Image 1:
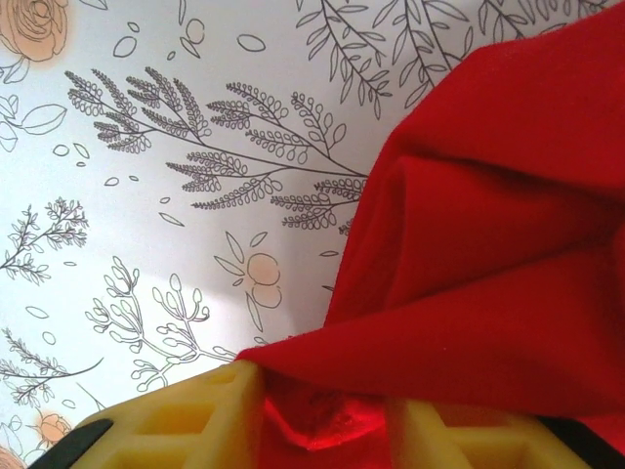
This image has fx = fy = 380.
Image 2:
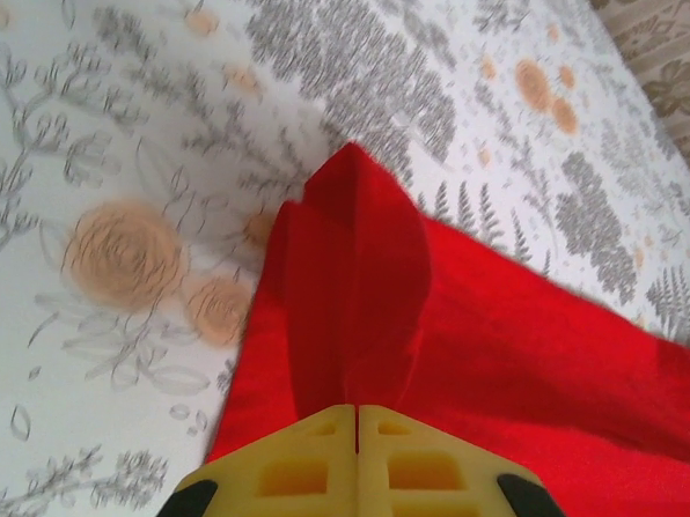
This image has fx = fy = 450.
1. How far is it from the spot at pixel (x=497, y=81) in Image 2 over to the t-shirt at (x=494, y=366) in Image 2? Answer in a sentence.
The segment joining the spot at pixel (x=497, y=81) in Image 2 and the t-shirt at (x=494, y=366) in Image 2 has a length of 191 mm.
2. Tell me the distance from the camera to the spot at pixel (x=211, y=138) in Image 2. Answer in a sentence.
The z-distance from the camera to the spot at pixel (x=211, y=138) in Image 2 is 187 mm.
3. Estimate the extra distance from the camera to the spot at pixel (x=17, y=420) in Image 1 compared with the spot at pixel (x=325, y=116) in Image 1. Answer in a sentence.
The camera's distance to the spot at pixel (x=17, y=420) in Image 1 is greater than its distance to the spot at pixel (x=325, y=116) in Image 1 by 76 mm.
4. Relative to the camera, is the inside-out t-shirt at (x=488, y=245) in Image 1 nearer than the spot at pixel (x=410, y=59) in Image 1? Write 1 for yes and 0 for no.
1
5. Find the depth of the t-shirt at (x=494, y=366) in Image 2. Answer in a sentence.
The t-shirt at (x=494, y=366) in Image 2 is at a depth of 257 mm.
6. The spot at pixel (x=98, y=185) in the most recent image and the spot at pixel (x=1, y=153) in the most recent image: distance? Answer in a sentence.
The spot at pixel (x=98, y=185) in the most recent image and the spot at pixel (x=1, y=153) in the most recent image are 29 mm apart.
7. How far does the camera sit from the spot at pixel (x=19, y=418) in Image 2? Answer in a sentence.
Looking through the camera, the spot at pixel (x=19, y=418) in Image 2 is about 137 mm away.
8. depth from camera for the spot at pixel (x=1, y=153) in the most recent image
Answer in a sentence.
The range from the camera to the spot at pixel (x=1, y=153) in the most recent image is 146 mm.
